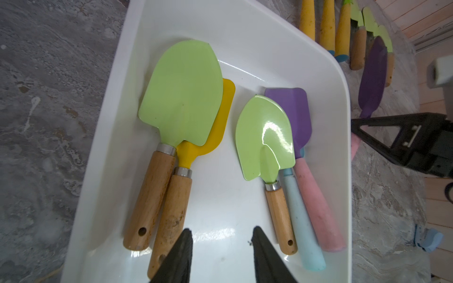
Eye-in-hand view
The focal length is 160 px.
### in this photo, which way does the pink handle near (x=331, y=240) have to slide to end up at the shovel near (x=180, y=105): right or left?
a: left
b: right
a

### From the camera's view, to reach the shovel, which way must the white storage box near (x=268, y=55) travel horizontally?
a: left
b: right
a

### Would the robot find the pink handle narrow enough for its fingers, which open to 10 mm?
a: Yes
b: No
b

